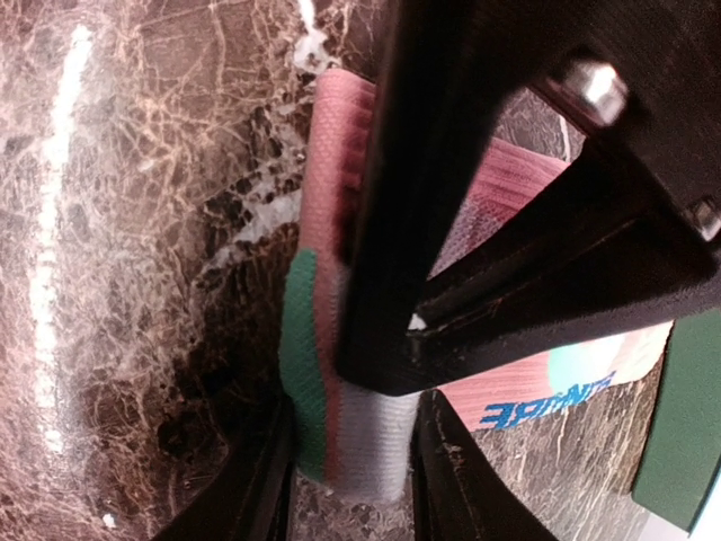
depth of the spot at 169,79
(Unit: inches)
2.8 inches
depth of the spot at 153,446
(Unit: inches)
3.0 inches
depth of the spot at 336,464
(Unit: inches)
3.0 inches
